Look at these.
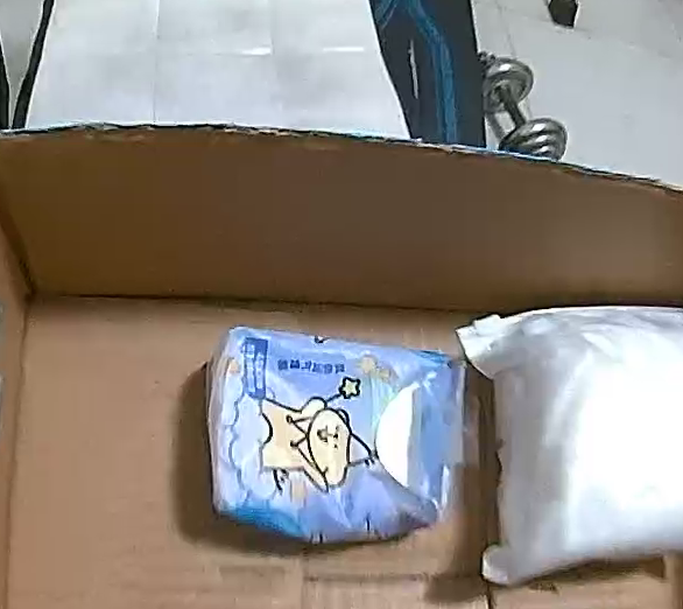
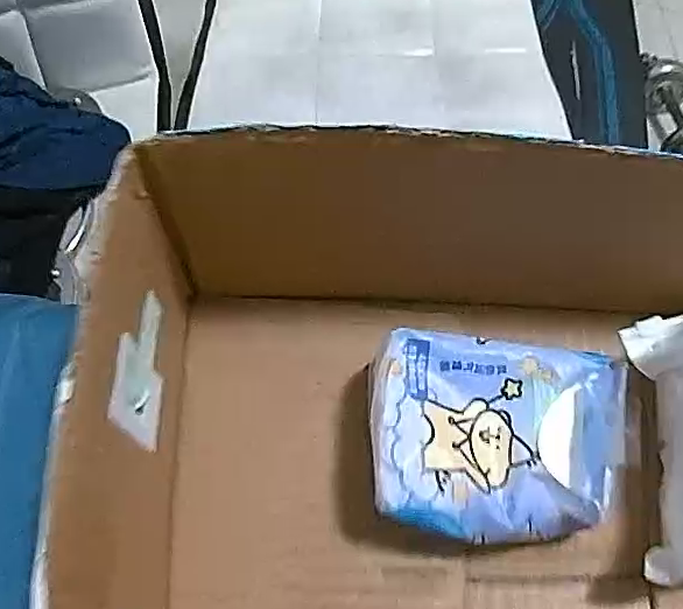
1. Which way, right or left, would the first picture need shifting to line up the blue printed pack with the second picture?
Right
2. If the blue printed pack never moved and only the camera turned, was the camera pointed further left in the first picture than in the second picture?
No
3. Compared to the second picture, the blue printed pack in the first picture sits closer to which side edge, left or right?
Left
